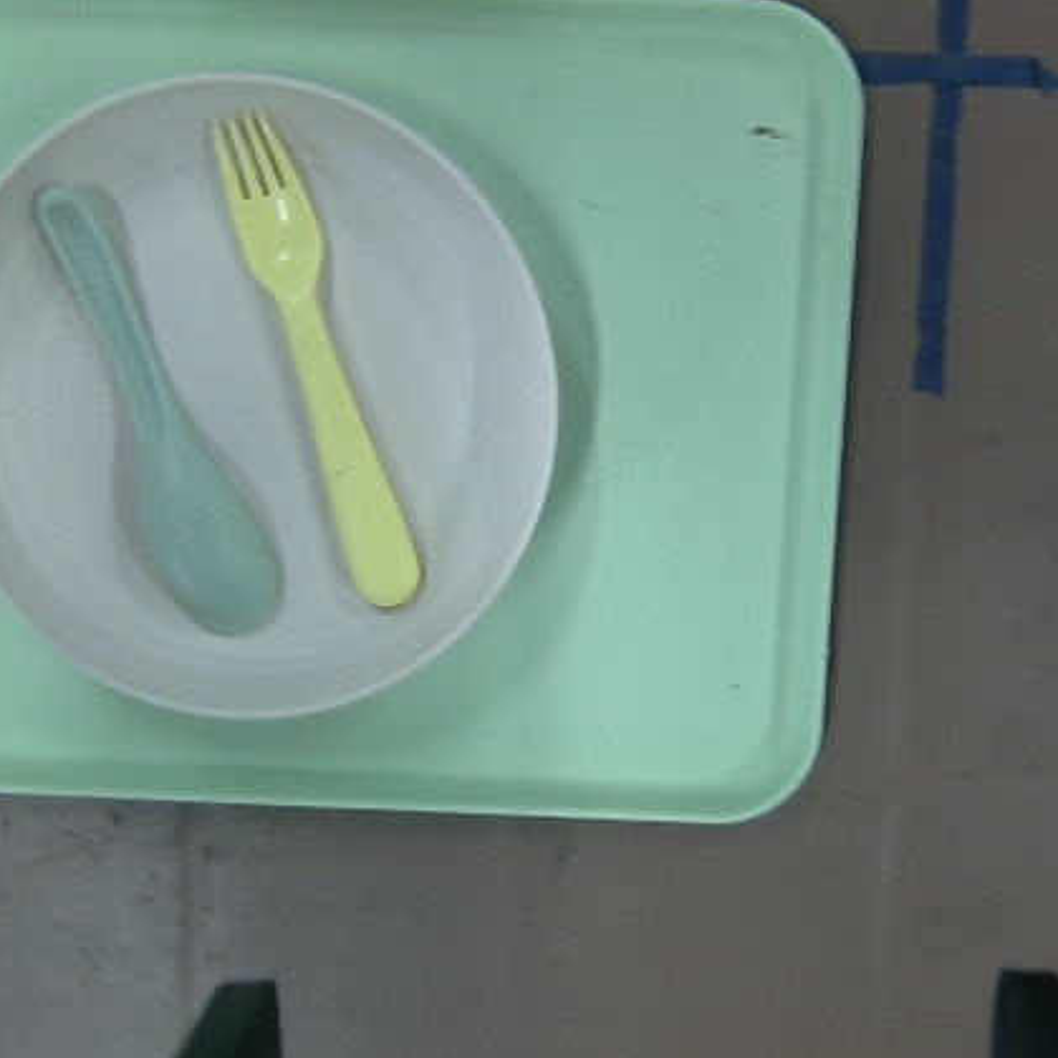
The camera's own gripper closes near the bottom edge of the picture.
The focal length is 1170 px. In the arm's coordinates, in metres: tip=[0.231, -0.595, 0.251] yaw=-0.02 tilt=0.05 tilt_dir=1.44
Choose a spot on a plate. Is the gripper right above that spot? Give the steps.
Plate: pixel (433, 306)
Going straight down, the gripper lands at: (581, 716)
Offset right in the picture ≈ -0.047 m
Offset up in the picture ≈ 0.138 m
Picture right, in the arm's axes = (cos(yaw), sin(yaw)) = (cos(-0.02), sin(-0.02)) = (1.000, -0.020)
Picture up, in the arm's axes = (-sin(yaw), cos(yaw)) = (0.020, 1.000)
Move = offset right × picture right + offset up × picture up = -0.047 × (1.000, -0.020) + 0.138 × (0.020, 1.000) = (-0.044, 0.139) m
Target = tip + move = (0.231, -0.595) + (-0.044, 0.139) = (0.187, -0.456) m
Distance to move = √((-0.044)² + 0.139²) = 0.146 m
Lined up (within 0.02 m)? 0.146 ≥ 0.02, so no
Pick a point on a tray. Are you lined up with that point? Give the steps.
Tray: pixel (665, 147)
Going straight down, the gripper lands at: (581, 716)
Offset right in the picture ≈ 0.030 m
Offset up in the picture ≈ 0.188 m
Picture right, in the arm's axes = (cos(yaw), sin(yaw)) = (cos(-0.02), sin(-0.02)) = (1.000, -0.020)
Picture up, in the arm's axes = (-sin(yaw), cos(yaw)) = (0.020, 1.000)
Move = offset right × picture right + offset up × picture up = 0.030 × (1.000, -0.020) + 0.188 × (0.020, 1.000) = (0.034, 0.187) m
Target = tip + move = (0.231, -0.595) + (0.034, 0.187) = (0.265, -0.408) m
Distance to move = √(0.034² + 0.187²) = 0.190 m
Lined up (within 0.02 m)? 0.190 ≥ 0.02, so no
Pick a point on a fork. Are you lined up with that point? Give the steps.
Fork: pixel (276, 223)
Going straight down, the gripper lands at: (581, 716)
Offset right in the picture ≈ -0.095 m
Offset up in the picture ≈ 0.164 m
Picture right, in the arm's axes = (cos(yaw), sin(yaw)) = (cos(-0.02), sin(-0.02)) = (1.000, -0.020)
Picture up, in the arm's axes = (-sin(yaw), cos(yaw)) = (0.020, 1.000)
Move = offset right × picture right + offset up × picture up = -0.095 × (1.000, -0.020) + 0.164 × (0.020, 1.000) = (-0.092, 0.166) m
Target = tip + move = (0.231, -0.595) + (-0.092, 0.166) = (0.139, -0.429) m
Distance to move = √((-0.092)² + 0.166²) = 0.190 m
Lined up (within 0.02 m)? 0.190 ≥ 0.02, so no
